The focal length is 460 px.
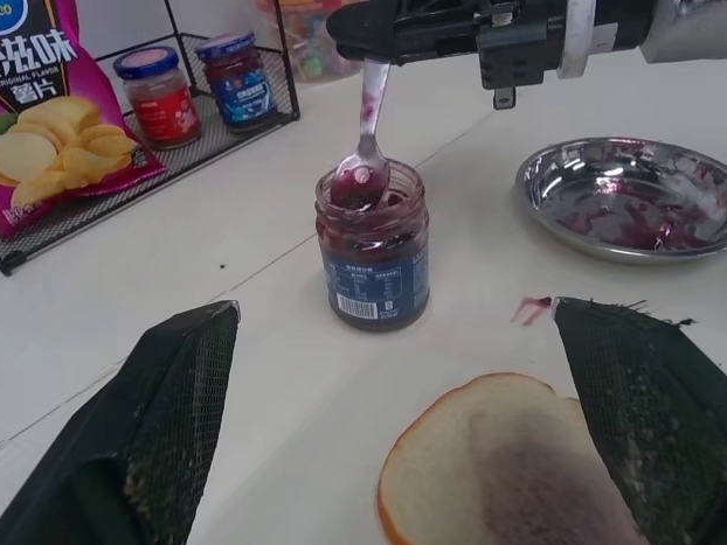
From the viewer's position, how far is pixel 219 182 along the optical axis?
0.413m

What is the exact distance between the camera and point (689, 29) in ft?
0.651

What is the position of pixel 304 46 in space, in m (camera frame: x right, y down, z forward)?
(-0.070, -0.271, 0.550)

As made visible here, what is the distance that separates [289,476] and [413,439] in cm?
5.8

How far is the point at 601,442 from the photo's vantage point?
0.085 m

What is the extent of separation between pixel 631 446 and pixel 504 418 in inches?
5.11

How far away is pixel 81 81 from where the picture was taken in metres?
0.347

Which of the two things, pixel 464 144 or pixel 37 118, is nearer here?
pixel 37 118

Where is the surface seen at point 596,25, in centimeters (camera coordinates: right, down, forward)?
(10.4, -11.1, 20.5)

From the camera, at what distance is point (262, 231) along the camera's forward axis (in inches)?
13.78

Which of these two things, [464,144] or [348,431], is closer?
[348,431]

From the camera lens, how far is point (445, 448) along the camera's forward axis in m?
0.192

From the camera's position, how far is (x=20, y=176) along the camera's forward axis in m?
0.340

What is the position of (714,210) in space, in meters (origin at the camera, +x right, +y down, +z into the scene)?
(0.222, -0.039, 0.292)

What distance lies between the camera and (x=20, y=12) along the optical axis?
315 millimetres

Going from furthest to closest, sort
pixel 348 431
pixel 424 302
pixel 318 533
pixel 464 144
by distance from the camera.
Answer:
pixel 464 144 > pixel 424 302 > pixel 348 431 > pixel 318 533

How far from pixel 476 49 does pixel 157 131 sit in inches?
13.72

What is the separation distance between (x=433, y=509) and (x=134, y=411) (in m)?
0.147

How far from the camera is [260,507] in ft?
0.644

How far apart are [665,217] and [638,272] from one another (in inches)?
2.12

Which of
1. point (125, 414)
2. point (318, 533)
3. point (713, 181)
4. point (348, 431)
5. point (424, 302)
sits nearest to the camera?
point (125, 414)

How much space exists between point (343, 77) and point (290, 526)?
1.731ft
